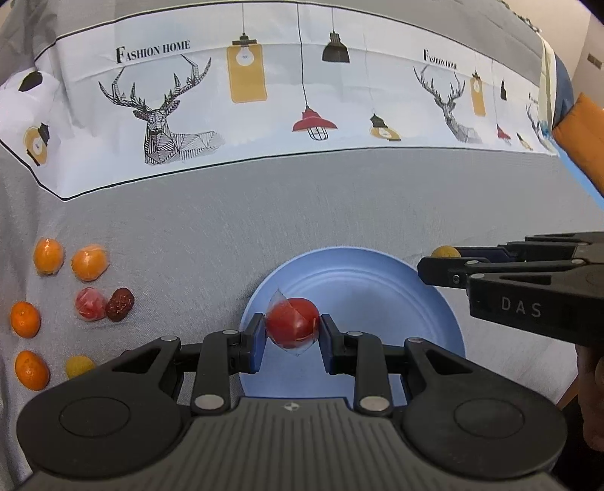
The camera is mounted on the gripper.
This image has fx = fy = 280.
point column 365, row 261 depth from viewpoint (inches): 11
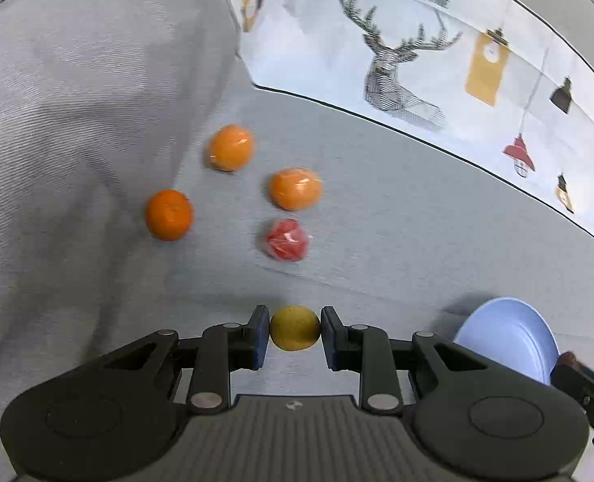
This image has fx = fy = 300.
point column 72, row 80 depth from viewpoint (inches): 4
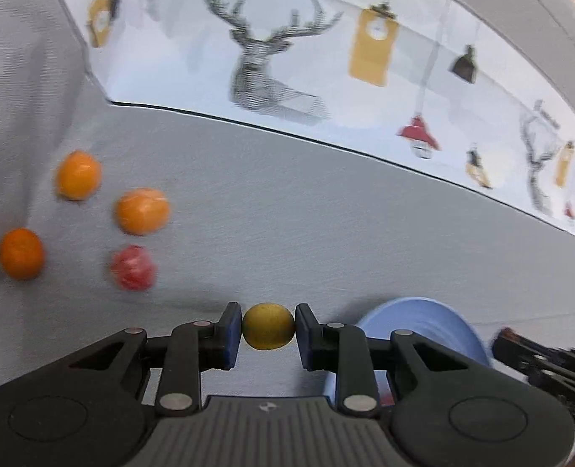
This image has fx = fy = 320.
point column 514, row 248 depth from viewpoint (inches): 16
